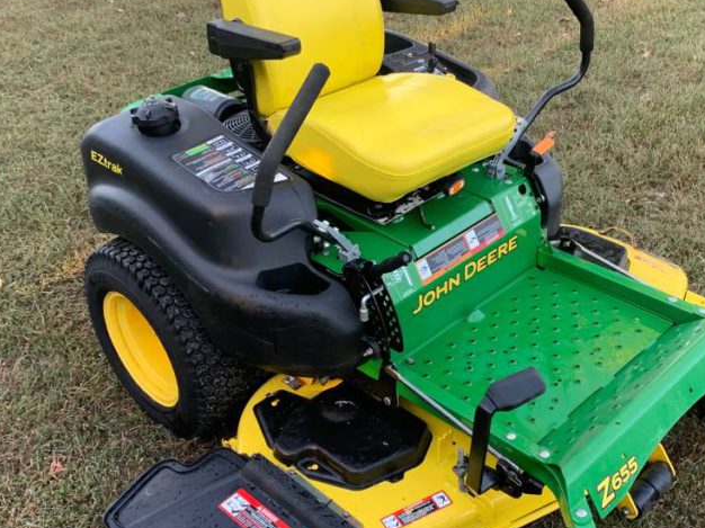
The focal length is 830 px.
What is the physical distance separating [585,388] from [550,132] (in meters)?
2.27

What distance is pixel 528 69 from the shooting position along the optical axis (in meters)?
4.95

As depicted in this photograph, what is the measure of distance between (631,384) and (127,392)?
172 centimetres

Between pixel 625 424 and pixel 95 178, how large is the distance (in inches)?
71.5

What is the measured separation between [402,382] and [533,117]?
963 millimetres

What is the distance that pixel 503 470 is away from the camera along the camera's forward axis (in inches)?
84.1

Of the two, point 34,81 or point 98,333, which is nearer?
point 98,333

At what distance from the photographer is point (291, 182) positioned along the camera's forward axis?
2.45 metres

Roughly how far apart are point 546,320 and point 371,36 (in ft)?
3.62

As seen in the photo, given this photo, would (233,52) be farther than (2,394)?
No

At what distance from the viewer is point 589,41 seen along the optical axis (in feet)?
8.52

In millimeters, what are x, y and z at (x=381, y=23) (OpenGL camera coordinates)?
(100, 818, -2863)

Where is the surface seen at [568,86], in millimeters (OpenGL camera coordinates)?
(699, 575, -2688)

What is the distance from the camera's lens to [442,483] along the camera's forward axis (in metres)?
2.28

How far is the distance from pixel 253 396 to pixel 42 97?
3.19 m

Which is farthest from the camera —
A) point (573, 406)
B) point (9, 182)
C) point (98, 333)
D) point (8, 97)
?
point (8, 97)

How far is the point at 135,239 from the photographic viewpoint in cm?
260

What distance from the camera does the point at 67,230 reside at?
12.6 ft

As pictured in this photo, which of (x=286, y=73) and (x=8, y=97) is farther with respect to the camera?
(x=8, y=97)

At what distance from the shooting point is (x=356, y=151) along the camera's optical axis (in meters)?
2.34

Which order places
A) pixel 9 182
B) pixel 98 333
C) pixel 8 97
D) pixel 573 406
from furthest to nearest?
pixel 8 97
pixel 9 182
pixel 98 333
pixel 573 406

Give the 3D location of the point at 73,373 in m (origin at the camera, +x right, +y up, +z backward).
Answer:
(-1.00, -0.40, -3.05)

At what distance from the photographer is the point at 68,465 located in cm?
269
